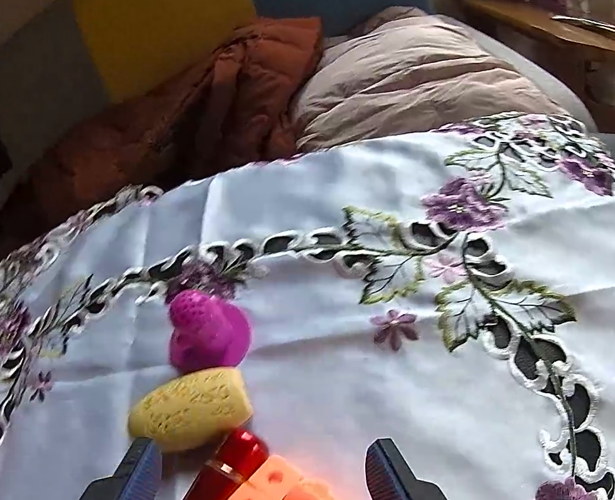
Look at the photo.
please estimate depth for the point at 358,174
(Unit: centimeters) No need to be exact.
34 cm
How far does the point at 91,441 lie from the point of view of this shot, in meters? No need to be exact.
0.20 m
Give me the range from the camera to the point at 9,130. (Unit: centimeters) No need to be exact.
80 cm
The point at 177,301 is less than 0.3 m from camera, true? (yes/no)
yes
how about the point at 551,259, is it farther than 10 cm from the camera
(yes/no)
yes
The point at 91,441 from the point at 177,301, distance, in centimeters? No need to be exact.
11 cm
